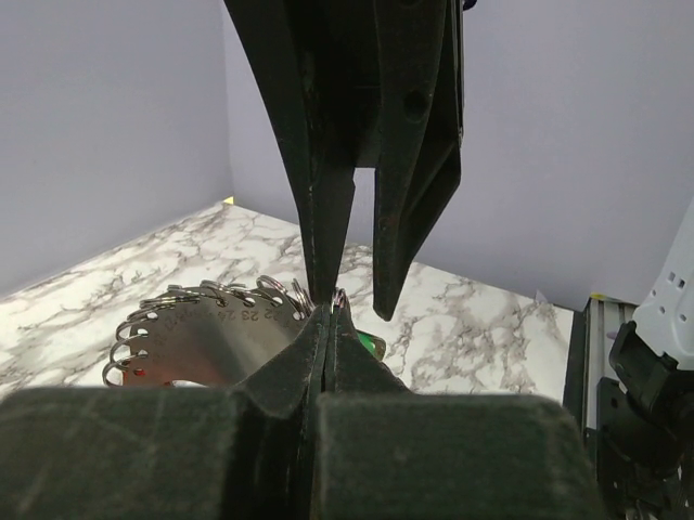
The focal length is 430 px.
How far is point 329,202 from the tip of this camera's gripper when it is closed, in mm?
51

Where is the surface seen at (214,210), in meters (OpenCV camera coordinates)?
(-0.281, -0.113, 0.877)

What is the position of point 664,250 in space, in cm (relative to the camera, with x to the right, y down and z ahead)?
(46.4, -2.1, 62.0)

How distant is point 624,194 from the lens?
0.61m

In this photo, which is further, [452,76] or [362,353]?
[452,76]

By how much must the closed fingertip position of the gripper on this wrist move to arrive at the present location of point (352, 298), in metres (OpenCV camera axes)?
(0.011, 0.032, 0.493)

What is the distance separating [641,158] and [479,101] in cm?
23.7

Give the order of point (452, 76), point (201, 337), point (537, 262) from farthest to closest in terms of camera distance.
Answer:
point (537, 262) → point (201, 337) → point (452, 76)

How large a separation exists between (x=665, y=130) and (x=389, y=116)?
23.32 inches

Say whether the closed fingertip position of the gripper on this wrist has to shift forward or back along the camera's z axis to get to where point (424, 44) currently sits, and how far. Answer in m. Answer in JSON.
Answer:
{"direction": "back", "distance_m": 0.023}

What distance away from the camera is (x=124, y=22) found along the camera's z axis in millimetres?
617

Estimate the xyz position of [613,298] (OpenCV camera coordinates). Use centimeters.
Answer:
(42.7, 5.4, 68.2)

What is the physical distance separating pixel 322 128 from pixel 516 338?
515 millimetres

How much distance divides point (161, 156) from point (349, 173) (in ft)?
2.19

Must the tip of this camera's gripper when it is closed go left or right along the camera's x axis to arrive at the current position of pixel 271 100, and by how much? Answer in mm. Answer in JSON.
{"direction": "left", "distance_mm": 22}

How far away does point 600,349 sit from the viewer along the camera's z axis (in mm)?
582

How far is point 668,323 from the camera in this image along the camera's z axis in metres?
0.34

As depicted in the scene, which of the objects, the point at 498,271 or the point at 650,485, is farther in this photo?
the point at 498,271

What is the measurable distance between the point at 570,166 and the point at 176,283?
62.0 centimetres

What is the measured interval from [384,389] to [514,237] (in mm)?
688

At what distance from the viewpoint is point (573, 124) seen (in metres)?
0.60

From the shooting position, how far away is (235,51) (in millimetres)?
797

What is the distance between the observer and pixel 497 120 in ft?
2.10

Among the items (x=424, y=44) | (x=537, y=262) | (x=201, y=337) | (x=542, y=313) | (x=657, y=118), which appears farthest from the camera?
(x=537, y=262)

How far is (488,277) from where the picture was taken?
2.496 ft

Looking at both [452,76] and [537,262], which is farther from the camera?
[537,262]

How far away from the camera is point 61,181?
2.002ft
